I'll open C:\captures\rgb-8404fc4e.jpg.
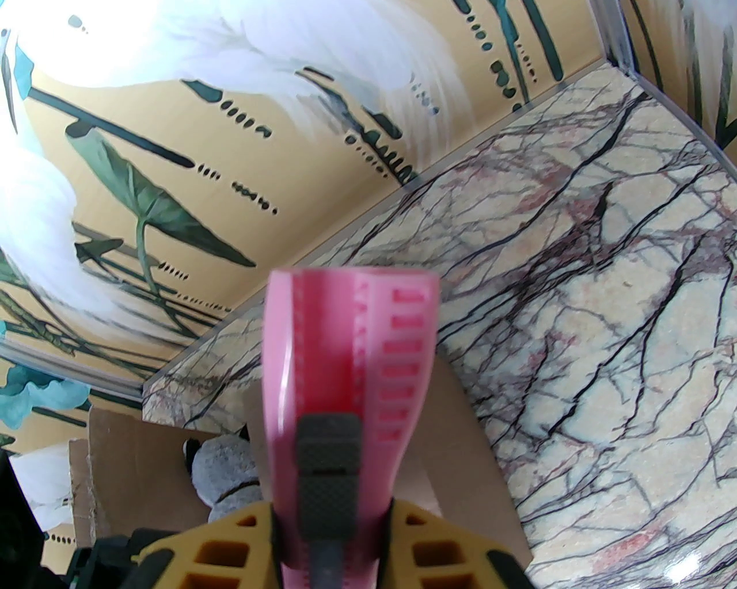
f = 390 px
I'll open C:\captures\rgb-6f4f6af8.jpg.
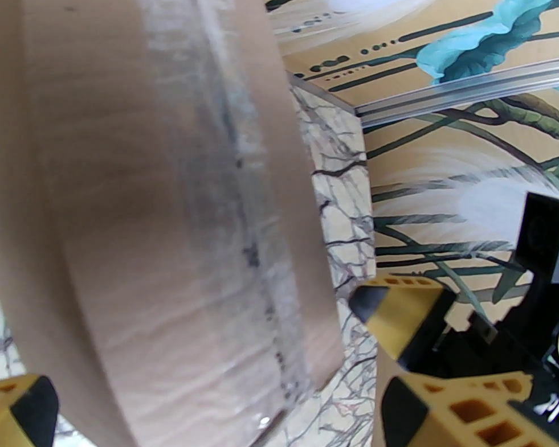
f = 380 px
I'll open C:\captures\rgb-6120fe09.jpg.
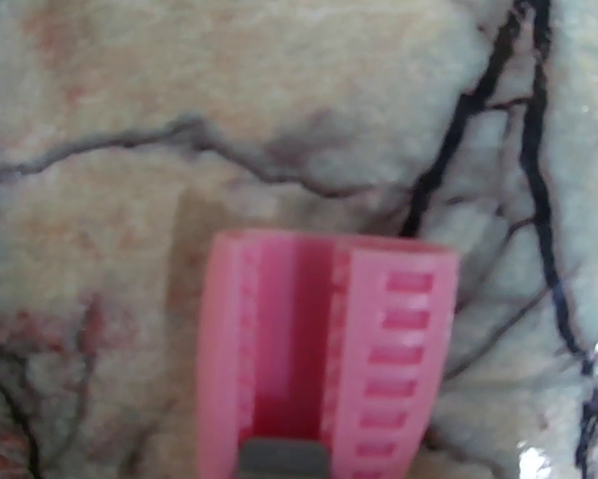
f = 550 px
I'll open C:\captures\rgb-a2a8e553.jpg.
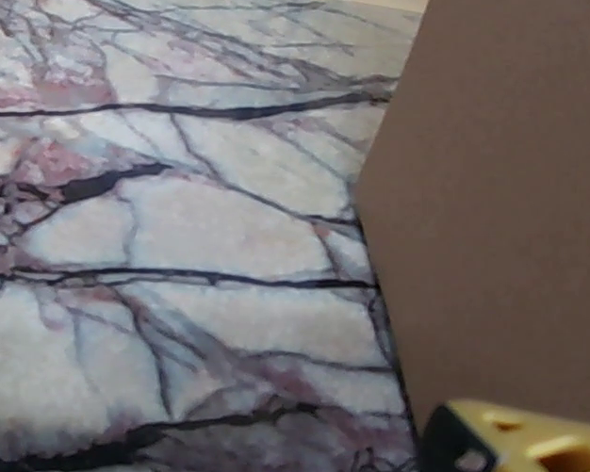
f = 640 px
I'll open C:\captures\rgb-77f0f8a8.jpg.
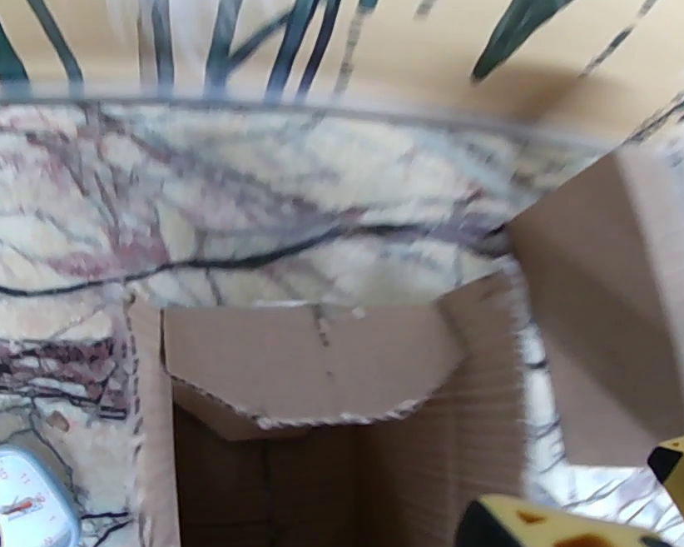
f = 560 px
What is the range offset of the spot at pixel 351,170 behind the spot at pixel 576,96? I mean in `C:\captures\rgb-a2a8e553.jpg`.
157mm
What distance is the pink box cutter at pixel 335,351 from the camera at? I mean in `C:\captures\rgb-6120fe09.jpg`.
68mm
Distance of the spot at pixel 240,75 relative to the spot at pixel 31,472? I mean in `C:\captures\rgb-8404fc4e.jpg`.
822mm
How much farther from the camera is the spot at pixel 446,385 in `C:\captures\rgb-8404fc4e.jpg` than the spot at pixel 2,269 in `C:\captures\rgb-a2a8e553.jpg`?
111mm
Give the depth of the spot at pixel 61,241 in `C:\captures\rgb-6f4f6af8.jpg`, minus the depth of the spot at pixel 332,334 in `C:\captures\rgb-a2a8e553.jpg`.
-145mm
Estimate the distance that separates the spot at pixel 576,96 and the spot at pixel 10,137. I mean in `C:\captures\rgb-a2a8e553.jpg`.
234mm
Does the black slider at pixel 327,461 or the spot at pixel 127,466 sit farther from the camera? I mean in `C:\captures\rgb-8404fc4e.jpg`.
the spot at pixel 127,466
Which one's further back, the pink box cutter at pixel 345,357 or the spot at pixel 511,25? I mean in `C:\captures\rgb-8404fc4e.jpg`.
the spot at pixel 511,25
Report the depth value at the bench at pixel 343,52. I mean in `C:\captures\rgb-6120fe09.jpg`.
78mm
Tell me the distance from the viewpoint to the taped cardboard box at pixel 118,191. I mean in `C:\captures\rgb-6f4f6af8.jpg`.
105mm
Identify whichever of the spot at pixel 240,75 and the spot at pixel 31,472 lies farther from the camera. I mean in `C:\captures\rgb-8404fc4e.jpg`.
the spot at pixel 31,472
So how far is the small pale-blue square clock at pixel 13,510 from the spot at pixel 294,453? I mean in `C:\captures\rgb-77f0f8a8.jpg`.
203mm
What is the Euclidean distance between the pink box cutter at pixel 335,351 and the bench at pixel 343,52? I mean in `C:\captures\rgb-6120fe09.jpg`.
43mm
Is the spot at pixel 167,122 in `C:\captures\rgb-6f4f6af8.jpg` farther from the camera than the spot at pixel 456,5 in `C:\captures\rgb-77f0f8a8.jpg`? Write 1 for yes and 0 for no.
0
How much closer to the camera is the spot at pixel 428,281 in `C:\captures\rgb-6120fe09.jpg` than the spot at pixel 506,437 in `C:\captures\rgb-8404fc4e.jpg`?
249mm
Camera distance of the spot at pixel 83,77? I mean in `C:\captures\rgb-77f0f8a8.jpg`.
414mm
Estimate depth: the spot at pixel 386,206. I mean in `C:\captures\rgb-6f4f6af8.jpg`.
700mm
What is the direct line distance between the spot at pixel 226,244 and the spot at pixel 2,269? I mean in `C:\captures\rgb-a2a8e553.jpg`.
89mm
